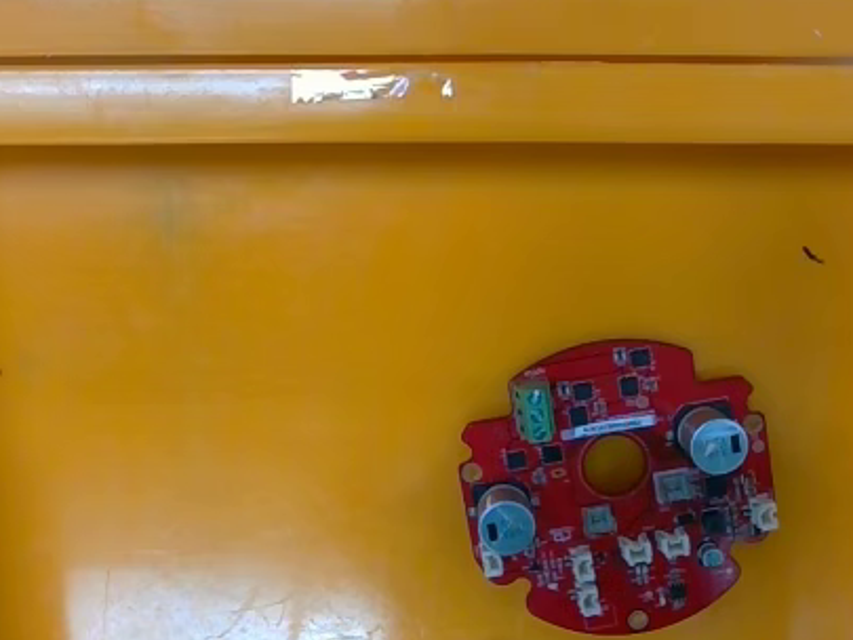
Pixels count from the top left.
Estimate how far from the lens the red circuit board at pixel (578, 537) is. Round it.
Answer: About 10 inches.
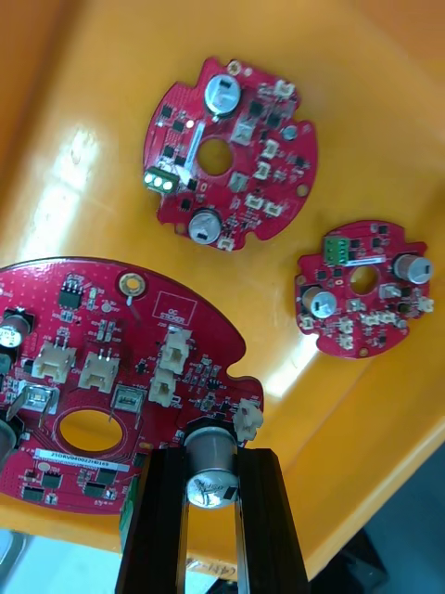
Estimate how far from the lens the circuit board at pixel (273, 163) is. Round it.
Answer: About 8 inches.
